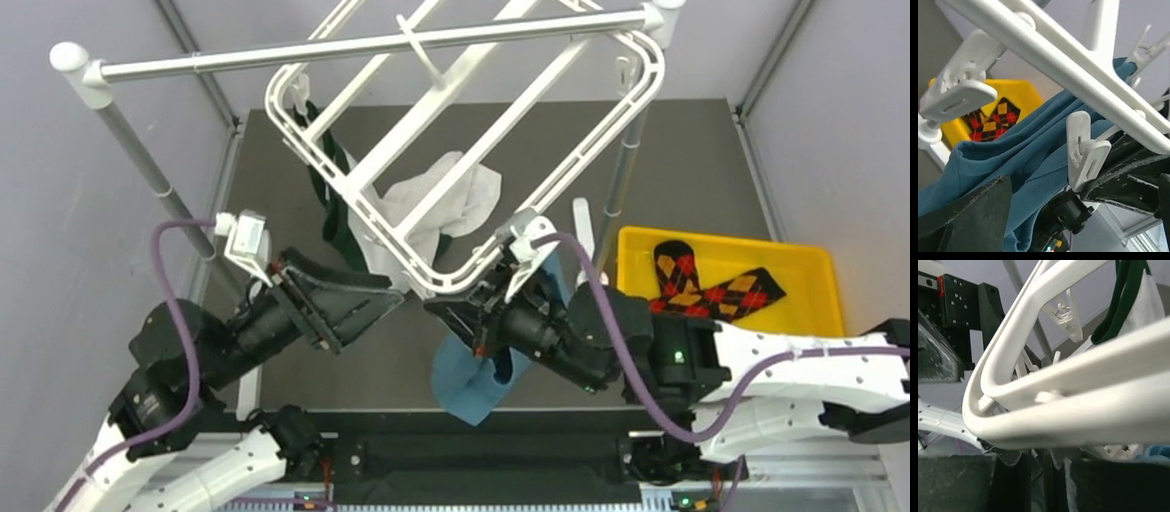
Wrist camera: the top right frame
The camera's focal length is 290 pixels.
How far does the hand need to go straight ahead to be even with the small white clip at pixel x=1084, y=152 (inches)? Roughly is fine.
1
